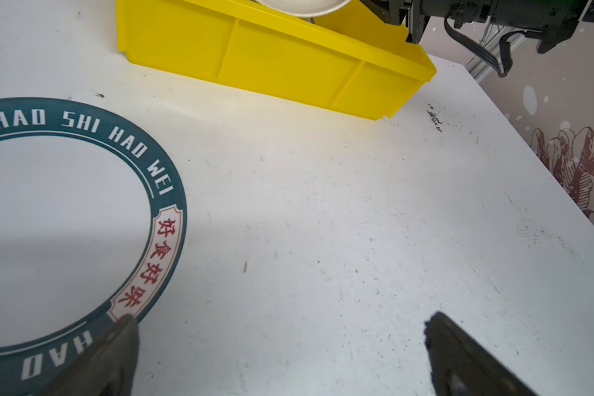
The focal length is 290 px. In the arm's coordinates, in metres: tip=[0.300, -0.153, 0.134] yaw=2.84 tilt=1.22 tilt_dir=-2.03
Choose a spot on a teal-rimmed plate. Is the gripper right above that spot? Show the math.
Teal-rimmed plate: pixel (14, 248)
Spot straight below the gripper: (197, 381)
Error right in the image: about -0.120 m
Error up in the image: about 0.056 m
Image right, in the arm's axes = (cos(yaw), sin(yaw)) = (cos(2.84), sin(2.84)) = (-0.955, 0.297)
Image up, in the arm's axes = (-sin(yaw), cos(yaw)) = (-0.297, -0.955)
Move = error right * image right + error up * image up = -0.120 * (-0.955, 0.297) + 0.056 * (-0.297, -0.955) = (0.098, -0.089) m
Target = tip + move = (0.300, -0.153) + (0.098, -0.089) = (0.398, -0.242) m
Length of the move = sqrt(0.098^2 + (-0.089)^2) = 0.132 m
Lined up (within 0.02 m)? 0.132 >= 0.02, so no
